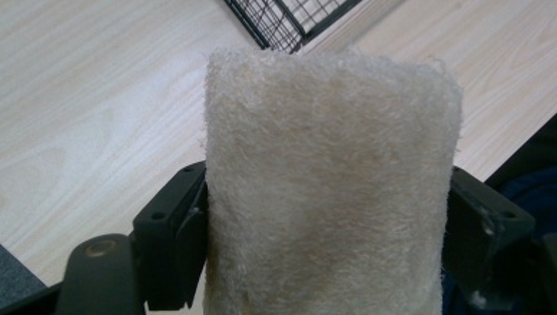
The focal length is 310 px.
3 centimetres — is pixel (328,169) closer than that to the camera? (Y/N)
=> N
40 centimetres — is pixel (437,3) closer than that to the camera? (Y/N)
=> Y
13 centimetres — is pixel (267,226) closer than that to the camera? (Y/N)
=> Y
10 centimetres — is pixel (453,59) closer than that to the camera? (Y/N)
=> N
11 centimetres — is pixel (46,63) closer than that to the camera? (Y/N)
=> N
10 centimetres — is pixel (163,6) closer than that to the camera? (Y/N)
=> N
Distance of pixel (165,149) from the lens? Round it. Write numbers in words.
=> Twenty-four centimetres
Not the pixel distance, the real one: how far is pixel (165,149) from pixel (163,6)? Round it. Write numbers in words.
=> Eleven centimetres
